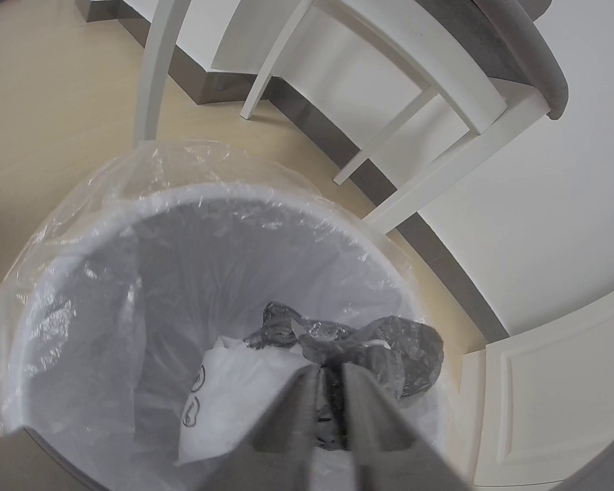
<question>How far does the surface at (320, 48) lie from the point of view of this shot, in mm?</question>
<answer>531 millimetres</answer>
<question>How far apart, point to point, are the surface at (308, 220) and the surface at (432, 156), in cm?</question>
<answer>59.3 centimetres</answer>
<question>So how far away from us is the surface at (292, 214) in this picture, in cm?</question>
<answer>13.8 centimetres</answer>
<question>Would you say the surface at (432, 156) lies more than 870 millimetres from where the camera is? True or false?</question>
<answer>False</answer>
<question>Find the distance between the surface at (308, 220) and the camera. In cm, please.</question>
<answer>14.3 centimetres</answer>
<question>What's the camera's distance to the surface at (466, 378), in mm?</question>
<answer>500 millimetres</answer>
